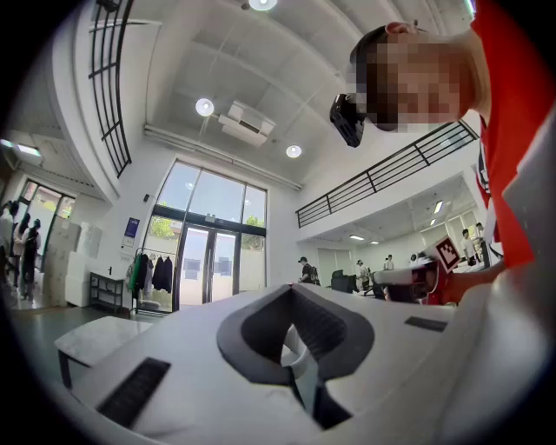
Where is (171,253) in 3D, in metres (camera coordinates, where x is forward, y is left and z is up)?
(2.411, 2.602, -0.790)

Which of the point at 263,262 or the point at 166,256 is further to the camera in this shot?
the point at 263,262

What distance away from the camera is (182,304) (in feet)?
7.165

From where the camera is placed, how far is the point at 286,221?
4590 millimetres

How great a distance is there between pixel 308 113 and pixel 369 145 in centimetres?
205.9

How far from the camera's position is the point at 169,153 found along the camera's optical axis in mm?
2725

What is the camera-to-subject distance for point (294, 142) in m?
4.249

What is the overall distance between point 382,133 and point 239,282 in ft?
18.622

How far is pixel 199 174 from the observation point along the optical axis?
11.242ft

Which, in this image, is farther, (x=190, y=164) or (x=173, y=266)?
(x=190, y=164)

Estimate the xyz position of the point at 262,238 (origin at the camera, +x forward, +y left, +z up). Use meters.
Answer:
(4.050, 0.691, -0.614)

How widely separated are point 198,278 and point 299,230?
3418 millimetres

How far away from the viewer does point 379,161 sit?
9.233 ft

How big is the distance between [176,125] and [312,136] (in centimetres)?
446.2

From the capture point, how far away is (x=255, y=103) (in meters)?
3.017

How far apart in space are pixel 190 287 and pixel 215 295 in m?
0.617

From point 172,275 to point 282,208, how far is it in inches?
150.39

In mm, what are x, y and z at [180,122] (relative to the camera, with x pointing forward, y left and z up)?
(2874, 3256, 3000)

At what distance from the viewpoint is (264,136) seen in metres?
3.414

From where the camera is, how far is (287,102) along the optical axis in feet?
9.958
